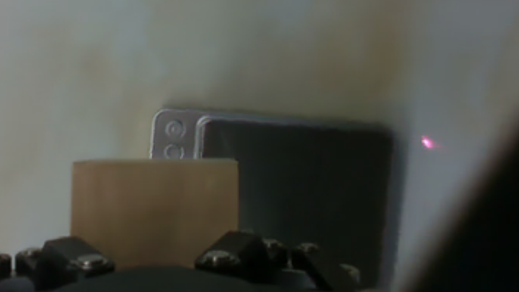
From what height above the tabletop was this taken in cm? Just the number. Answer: 35.4
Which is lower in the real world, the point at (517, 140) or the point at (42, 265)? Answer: point at (517, 140)
